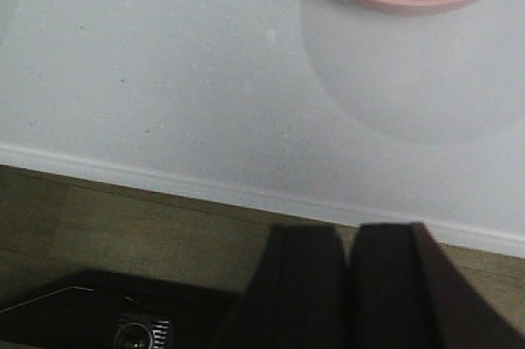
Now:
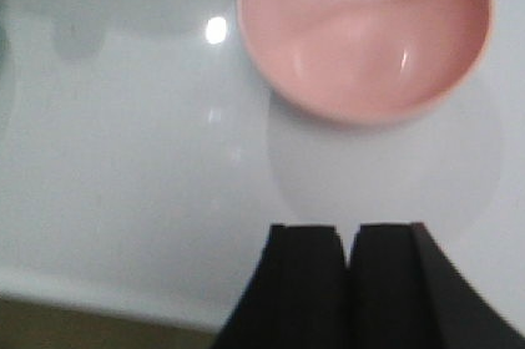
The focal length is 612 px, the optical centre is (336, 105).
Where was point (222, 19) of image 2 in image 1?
out of view
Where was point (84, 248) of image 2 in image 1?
[114, 132]
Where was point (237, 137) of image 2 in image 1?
[270, 17]
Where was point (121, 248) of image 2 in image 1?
[153, 133]
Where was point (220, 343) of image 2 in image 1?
on the gripper
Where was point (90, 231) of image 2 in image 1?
[119, 114]
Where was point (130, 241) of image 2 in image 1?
[161, 125]
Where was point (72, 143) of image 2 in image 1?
[92, 20]
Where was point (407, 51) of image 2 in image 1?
out of view
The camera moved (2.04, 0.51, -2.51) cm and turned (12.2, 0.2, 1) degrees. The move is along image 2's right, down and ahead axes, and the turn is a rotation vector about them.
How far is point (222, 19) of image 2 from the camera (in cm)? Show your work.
Same point in image 1: out of view, so can't triangulate
Estimated depth ≈ 38.6 cm
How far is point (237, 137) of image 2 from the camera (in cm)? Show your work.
Same point in image 1: (270, 17)
Lens distortion: small
Without the rotation = (270, 17) rotated by (-12.2, -0.2, -1) degrees = (268, 149)
Disparity in x = 268 − 237 = 31 px
Pixels from centre = 268 − 336 = -68 px
Depth = (focal length × move right − pixels from centre × move ahead) ÷ disparity = (612 × 2.04 − (-68) × (-2.51)) ÷ 31 = (1248.48 − 170.68) ÷ 31 = 1077.8 ÷ 31 = 34.8 cm
